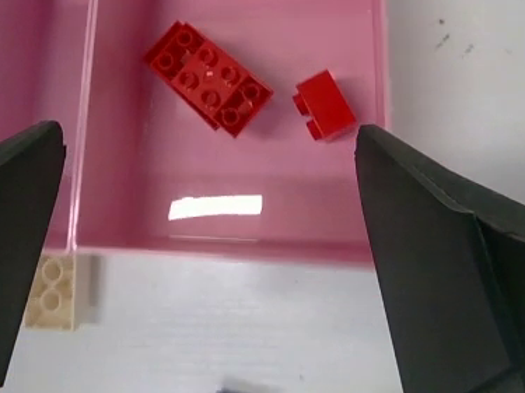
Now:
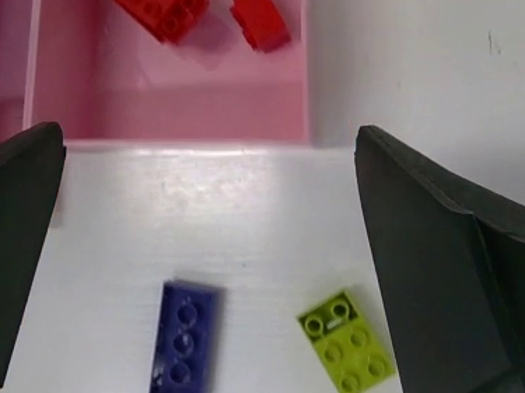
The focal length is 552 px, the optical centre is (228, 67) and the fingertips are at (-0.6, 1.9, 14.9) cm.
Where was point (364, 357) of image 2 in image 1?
out of view
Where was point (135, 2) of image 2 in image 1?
[190, 88]
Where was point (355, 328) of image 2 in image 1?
out of view
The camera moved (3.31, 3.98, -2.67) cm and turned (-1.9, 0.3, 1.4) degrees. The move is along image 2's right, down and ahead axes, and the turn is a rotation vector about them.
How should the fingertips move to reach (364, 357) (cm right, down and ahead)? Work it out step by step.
Same point in image 1: out of view, so can't triangulate
Depth ≈ 28.2 cm
Right of the camera ≈ 7.1 cm
Down from the camera ≈ 15.0 cm
Offset = (right, down, depth) − fingertips = (7.1, 15.0, 28.2) − (-0.6, 1.9, 14.9) = (7.7, 13.1, 13.3) cm
Is that point where the fingertips would close? no
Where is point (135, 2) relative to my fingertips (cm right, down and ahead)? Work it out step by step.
Same point in image 1: (190, 88)
Lens distortion: small
With the camera's turn undone = (190, 88) rotated by (1.9, -0.3, -1.4) degrees = (187, 71)
Shift in y = 71 − 2 = 69 px
Pixels from centre = 71 − 67 = 4 px
Depth = (focal length × move down − pixels from centre × move ahead) / shift = (552 × 3.98 − 4 × (-2.67)) / 69 = (2196.96 − (-10.68)) / 69 = 2207.64 / 69 = 32.0 cm
Right of the camera = (x − centre x) × depth / focal length = (135 − 228) × 32.0 / 552 = -5.4 cm
Down from the camera = (y − centre y) × depth / focal length = (2 − 67) × 32.0 / 552 = -3.8 cm
Offset = (right, down, depth) − fingertips = (-5.4, -3.8, 32.0) − (-0.6, 1.9, 14.9) = (-4.8, -5.7, 17.1) cm
Is that point where the fingertips would close? no
